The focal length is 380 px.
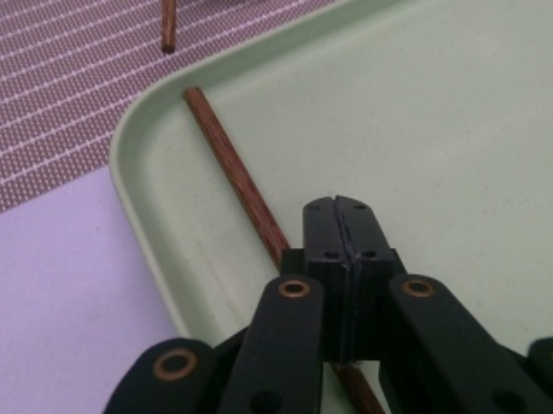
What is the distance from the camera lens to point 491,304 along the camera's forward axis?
0.351 feet

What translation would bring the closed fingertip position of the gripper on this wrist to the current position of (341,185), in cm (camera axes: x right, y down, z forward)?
(0.7, -1.5, 1.4)

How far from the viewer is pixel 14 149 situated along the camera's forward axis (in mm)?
144

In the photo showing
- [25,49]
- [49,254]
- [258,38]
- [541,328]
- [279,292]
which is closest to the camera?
[279,292]

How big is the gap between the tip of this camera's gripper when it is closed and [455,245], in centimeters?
4.2

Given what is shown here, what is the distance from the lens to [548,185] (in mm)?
122

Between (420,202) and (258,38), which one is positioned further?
(258,38)

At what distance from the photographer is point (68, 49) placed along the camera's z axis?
167mm

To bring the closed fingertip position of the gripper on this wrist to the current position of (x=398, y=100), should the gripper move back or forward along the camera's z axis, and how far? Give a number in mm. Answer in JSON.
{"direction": "forward", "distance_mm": 28}

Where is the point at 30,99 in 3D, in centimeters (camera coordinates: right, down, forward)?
(-9.9, -4.4, 15.5)

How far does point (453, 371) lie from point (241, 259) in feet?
0.256

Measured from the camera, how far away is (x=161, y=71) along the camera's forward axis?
0.516 feet

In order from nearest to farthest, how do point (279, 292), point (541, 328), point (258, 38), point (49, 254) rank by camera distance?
point (279, 292)
point (541, 328)
point (49, 254)
point (258, 38)

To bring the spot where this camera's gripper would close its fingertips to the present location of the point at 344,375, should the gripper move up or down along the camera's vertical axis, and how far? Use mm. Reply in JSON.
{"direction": "down", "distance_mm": 32}

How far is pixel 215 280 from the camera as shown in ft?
0.378

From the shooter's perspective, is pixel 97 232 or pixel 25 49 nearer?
pixel 97 232

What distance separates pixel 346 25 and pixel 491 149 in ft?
0.259

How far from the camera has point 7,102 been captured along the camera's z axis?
6.10 inches

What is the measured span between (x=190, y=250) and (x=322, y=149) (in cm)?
5.7

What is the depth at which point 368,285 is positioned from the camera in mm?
73

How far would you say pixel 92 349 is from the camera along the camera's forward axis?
0.363 feet

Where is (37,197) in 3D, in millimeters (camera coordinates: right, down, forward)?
(-83, -3, 134)

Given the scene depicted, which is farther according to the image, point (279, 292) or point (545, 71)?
point (545, 71)

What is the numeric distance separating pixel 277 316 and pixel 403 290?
24mm

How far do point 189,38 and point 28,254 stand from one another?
0.107 meters

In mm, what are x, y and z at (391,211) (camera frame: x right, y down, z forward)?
(38, 1, 122)

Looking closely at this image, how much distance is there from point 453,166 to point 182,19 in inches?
5.22
